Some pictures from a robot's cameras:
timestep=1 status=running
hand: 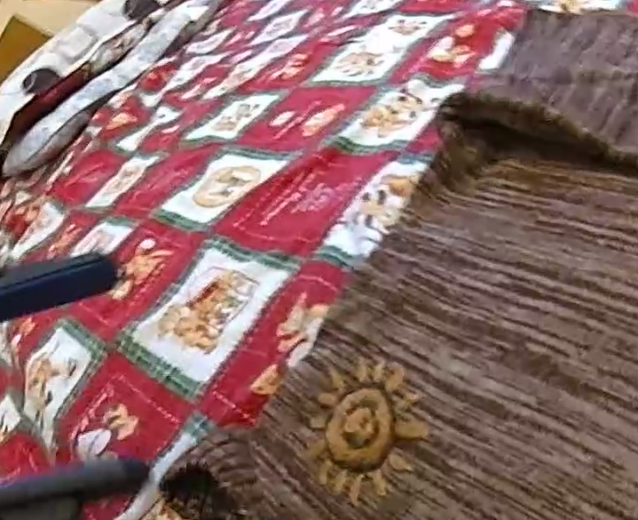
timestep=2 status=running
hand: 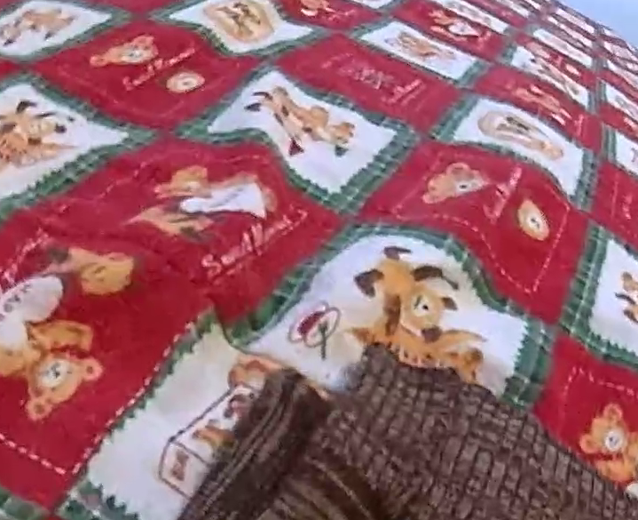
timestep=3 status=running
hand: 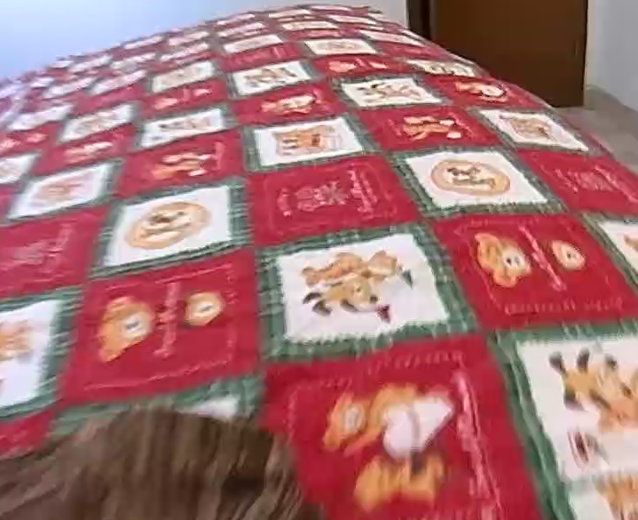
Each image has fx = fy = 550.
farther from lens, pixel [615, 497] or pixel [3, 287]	pixel [3, 287]
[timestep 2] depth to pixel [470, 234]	8.2 in
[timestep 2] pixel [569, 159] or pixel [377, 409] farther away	pixel [569, 159]
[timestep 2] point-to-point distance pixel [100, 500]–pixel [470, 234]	6.4 in
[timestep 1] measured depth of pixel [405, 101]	15.0 in
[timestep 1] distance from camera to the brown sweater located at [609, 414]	6.0 in
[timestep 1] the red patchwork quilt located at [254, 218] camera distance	13.6 in
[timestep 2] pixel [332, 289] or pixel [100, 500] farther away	pixel [332, 289]
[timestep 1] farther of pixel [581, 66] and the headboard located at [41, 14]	the headboard located at [41, 14]
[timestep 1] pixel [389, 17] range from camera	21.4 in
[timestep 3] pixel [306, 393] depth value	8.1 in
